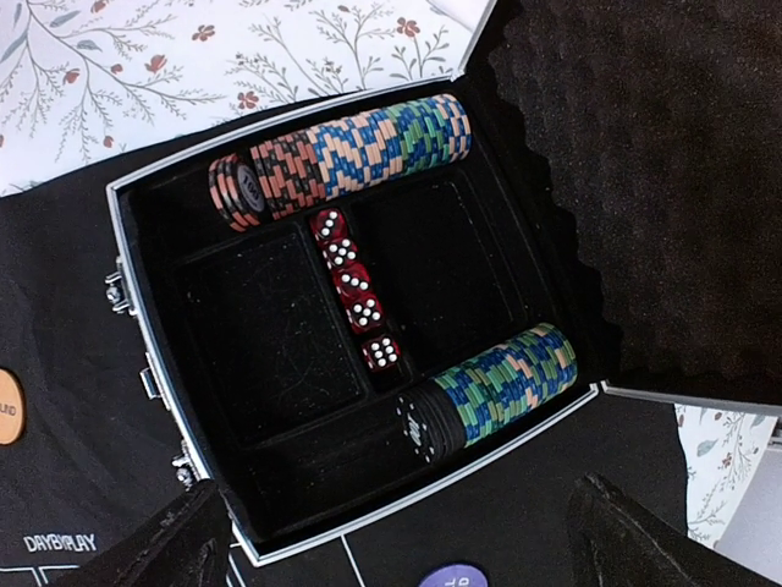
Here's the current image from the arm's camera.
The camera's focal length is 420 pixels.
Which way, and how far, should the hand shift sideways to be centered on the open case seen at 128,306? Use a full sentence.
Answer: Compared with the fingertips, the open case seen at 128,306 sits off to the side by 5.0 inches to the left.
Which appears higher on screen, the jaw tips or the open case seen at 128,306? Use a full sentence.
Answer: The open case seen at 128,306 is higher in the photo.
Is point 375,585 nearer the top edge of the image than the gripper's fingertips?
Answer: No.
